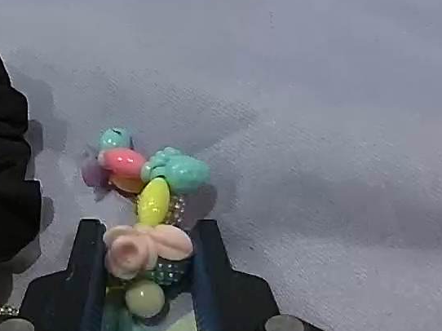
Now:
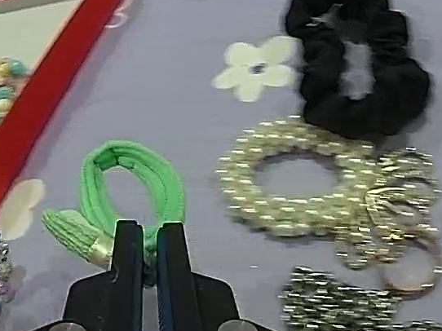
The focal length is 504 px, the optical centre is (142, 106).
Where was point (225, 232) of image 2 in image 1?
out of view
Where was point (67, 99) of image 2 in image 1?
out of view
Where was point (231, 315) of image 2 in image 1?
on the gripper
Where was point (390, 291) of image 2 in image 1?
out of view
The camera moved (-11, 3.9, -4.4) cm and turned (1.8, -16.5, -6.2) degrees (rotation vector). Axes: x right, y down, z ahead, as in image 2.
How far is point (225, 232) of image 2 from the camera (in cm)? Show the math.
In image 1: out of view, so can't triangulate
Estimated depth ≈ 19.7 cm
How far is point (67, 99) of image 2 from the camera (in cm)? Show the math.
In image 1: out of view, so can't triangulate
Estimated depth ≈ 30.7 cm
